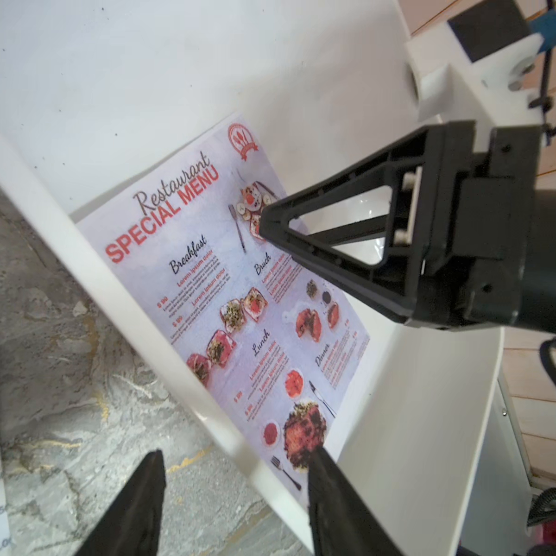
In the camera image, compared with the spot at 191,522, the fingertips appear higher.
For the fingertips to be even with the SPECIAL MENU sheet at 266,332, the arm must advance 10 cm.
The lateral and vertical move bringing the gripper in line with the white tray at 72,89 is 7 cm left and 10 cm up.
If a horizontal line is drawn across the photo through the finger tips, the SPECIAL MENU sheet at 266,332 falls above it.
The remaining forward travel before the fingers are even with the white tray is 10 cm.
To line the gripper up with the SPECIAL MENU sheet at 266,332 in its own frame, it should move 2 cm right and 3 cm down.
